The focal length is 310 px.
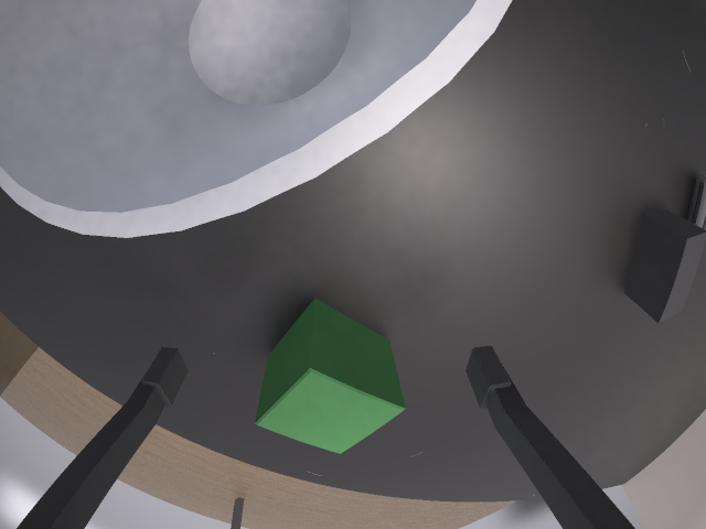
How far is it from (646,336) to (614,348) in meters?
0.049

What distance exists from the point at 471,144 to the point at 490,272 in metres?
0.056

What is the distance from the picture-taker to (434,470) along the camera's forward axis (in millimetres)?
215

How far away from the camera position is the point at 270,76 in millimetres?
83

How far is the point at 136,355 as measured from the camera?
13.8 cm

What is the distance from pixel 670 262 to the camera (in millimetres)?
100

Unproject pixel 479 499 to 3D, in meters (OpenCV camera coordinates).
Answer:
(0.159, 0.296, 0.283)

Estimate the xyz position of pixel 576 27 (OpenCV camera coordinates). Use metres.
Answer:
(0.093, -0.099, 0.076)

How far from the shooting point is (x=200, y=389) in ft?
0.494

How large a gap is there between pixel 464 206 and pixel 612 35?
0.117 meters

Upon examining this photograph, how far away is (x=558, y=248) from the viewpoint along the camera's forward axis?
12.3 centimetres

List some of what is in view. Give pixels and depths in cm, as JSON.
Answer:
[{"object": "cube", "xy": [329, 381], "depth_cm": 9.2}]

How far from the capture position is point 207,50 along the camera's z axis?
0.076 m

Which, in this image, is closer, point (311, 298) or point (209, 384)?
point (311, 298)

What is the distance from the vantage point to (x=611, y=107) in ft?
0.300

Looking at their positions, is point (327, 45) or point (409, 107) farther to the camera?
point (327, 45)

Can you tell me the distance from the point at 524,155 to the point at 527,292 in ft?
0.218

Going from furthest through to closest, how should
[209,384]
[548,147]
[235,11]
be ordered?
1. [209,384]
2. [548,147]
3. [235,11]
